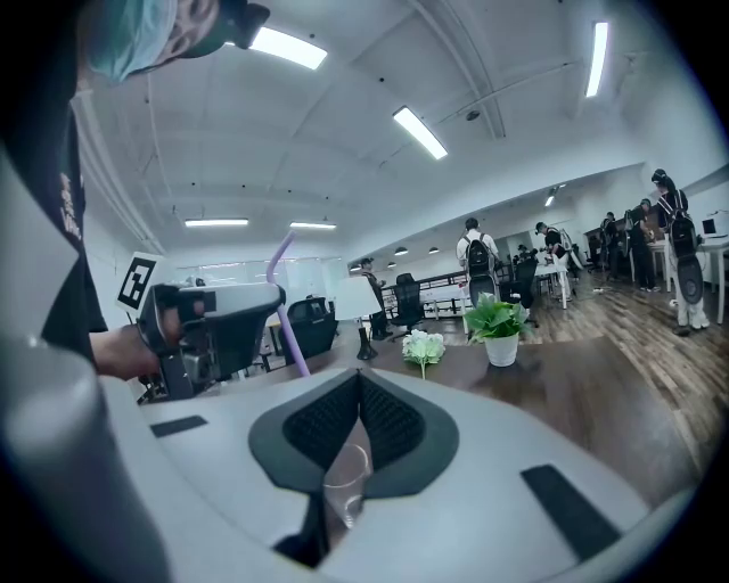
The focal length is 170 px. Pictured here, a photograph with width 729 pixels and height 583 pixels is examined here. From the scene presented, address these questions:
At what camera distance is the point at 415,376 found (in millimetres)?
503

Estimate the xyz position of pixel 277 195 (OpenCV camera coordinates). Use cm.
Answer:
(-207.5, -221.6, 360.1)

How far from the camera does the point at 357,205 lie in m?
5.010

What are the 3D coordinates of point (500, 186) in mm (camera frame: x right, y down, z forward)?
(2571, -1904, 2450)

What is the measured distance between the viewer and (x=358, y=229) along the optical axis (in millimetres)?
5352

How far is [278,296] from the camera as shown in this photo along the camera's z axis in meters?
0.166

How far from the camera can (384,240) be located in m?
4.725

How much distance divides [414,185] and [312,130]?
2.560m

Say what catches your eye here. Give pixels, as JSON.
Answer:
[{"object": "straw", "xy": [293, 342]}, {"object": "cup", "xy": [342, 487]}]

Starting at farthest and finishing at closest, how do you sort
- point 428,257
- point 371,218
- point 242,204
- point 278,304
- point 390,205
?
point 428,257 → point 371,218 → point 390,205 → point 242,204 → point 278,304

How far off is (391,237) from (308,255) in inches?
100.84

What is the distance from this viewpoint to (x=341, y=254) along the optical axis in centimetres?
592.1

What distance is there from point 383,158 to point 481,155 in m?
2.010

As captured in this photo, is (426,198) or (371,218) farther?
(371,218)

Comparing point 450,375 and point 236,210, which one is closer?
point 450,375

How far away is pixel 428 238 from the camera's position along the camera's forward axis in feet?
17.823

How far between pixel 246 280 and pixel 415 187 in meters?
4.757

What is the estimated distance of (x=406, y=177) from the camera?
3.700m
